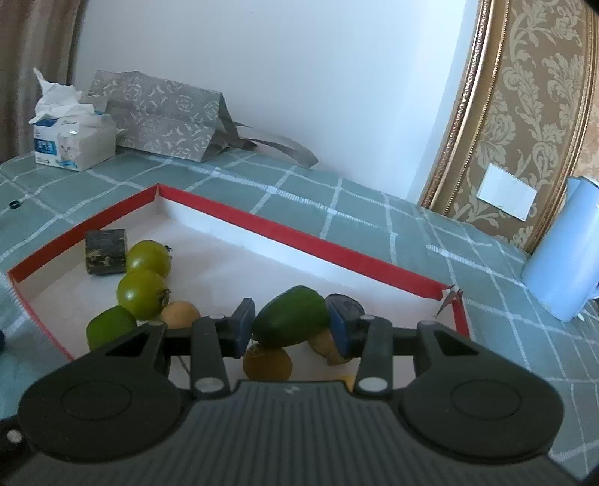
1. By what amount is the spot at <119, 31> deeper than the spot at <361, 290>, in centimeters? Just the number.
35.1
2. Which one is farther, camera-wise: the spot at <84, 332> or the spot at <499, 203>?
spot at <499, 203>
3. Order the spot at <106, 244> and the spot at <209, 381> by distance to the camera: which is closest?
spot at <209, 381>
